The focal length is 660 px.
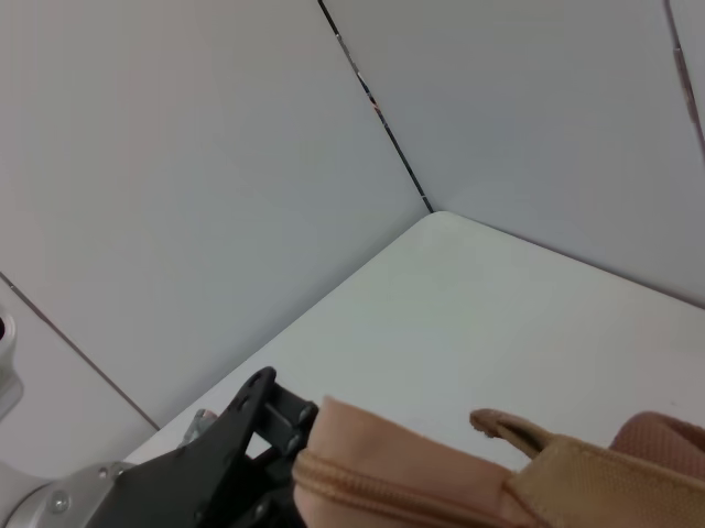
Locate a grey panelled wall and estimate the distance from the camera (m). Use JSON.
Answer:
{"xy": [219, 165], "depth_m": 0.676}

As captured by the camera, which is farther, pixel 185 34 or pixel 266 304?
pixel 266 304

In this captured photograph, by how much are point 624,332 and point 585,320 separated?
0.04 m

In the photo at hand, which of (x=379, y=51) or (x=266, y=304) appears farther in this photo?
(x=266, y=304)

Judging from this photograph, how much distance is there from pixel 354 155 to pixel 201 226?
18.5 cm

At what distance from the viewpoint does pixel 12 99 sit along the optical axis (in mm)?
575

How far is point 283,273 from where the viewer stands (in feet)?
2.45

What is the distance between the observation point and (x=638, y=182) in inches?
17.86

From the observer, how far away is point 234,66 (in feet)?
2.14

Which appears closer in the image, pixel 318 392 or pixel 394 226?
pixel 318 392

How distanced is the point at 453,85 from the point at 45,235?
1.292 ft

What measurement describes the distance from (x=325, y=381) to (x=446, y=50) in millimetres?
320

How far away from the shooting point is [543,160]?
0.53 m

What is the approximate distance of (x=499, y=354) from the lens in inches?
21.93

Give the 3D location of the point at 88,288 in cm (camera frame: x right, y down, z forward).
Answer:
(-26.5, 2.3, 65.6)

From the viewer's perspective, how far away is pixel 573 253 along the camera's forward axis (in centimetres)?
59.7

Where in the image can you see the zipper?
(379, 495)

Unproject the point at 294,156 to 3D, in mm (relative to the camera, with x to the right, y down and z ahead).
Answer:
(-70, -116, 710)

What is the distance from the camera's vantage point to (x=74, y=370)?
674 mm
